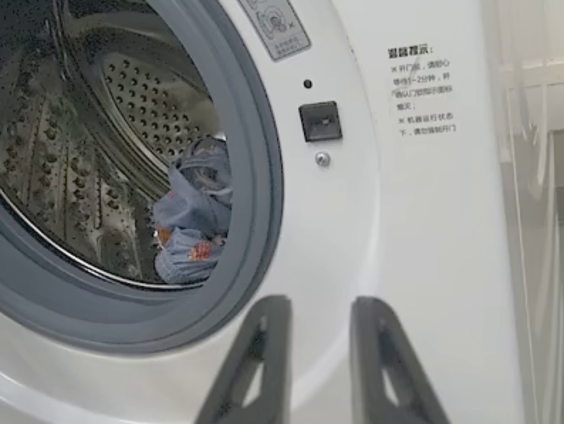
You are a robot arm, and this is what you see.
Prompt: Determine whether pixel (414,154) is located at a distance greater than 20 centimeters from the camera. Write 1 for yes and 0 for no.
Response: 1

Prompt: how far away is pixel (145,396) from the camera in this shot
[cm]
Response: 53.7 centimeters.

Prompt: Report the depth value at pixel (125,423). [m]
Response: 0.552 meters.

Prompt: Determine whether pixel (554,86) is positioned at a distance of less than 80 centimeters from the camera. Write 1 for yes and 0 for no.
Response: 0

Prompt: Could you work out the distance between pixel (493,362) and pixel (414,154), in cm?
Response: 13.1 centimeters.

